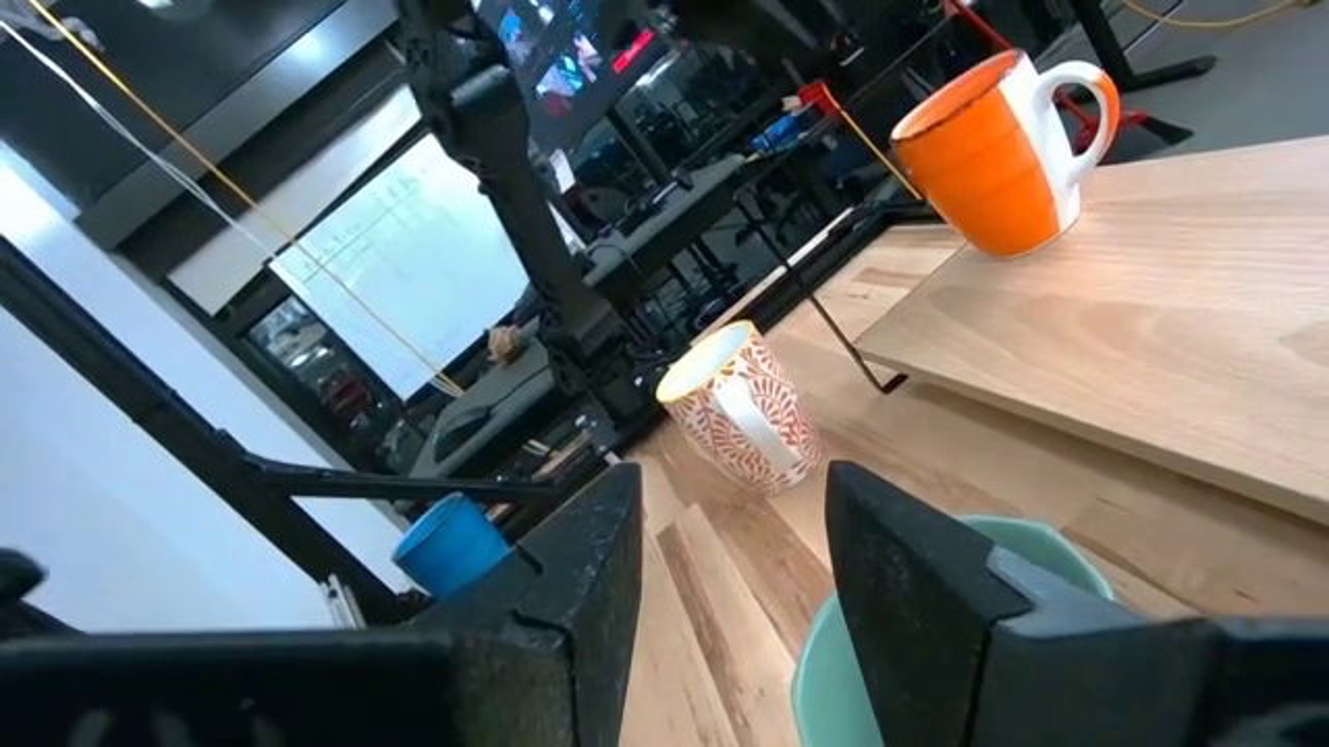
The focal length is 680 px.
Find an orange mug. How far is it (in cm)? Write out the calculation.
Location: (993, 167)
Endpoints: (966, 73), (1077, 215)
Apparent span = sqrt((1077 - 966)**2 + (215 - 73)**2) = 180 px
True span ~ 11.4 cm
Depth = focal length * true span / apparent span = 680 * 11.4 / 180 = 43.1 cm
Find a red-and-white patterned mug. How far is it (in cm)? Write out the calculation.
Location: (727, 393)
Endpoints: (696, 446), (791, 383)
Apparent span = sqrt((791 - 696)**2 + (446 - 383)**2) = 114 px
True span ~ 7.9 cm
Depth = focal length * true span / apparent span = 680 * 7.9 / 114 = 47.1 cm
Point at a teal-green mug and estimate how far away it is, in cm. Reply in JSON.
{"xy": [833, 706], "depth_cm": 19.6}
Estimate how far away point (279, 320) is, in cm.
332.9
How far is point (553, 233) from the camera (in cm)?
65.4
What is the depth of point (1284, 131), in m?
1.91
